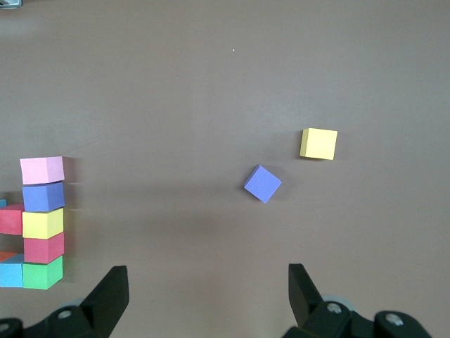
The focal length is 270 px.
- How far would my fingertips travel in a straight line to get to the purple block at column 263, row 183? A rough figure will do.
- roughly 44 cm
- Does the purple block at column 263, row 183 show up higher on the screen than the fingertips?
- yes
